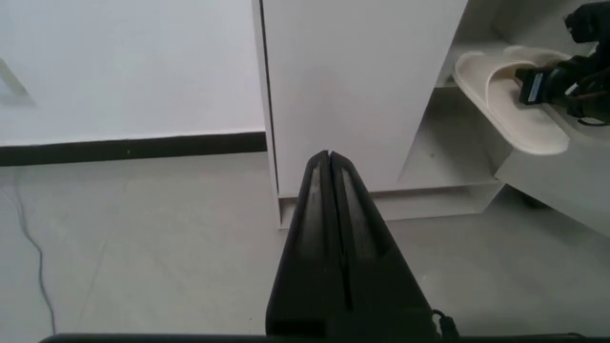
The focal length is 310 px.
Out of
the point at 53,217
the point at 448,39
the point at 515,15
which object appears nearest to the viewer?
the point at 448,39

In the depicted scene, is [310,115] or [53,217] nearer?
[310,115]

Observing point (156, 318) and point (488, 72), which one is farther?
point (156, 318)

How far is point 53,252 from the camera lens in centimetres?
73.4

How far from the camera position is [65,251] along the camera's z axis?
0.738 m

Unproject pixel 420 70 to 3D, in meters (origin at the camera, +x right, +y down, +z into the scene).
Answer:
(0.178, -0.158, 0.469)

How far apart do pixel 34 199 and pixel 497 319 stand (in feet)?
3.912

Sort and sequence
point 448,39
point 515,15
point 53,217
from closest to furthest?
point 448,39, point 515,15, point 53,217

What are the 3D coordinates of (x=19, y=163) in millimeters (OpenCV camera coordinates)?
(-807, -33, 867)

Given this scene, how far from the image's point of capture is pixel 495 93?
0.458m

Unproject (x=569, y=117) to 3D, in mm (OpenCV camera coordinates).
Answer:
(344, -74, 395)

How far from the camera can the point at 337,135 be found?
1.811 ft

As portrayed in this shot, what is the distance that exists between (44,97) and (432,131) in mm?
969

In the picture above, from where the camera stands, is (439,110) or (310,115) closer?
(310,115)

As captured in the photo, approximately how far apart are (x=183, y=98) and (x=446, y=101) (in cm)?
70.7

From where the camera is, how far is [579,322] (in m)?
0.686

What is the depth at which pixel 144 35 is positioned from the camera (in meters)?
0.665

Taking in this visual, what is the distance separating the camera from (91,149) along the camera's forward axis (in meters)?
0.858

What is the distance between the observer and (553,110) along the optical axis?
1.358 feet

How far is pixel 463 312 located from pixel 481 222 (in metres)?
0.257

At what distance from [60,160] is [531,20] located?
3.947 ft

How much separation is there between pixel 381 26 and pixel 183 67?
0.501 m

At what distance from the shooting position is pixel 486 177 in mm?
717
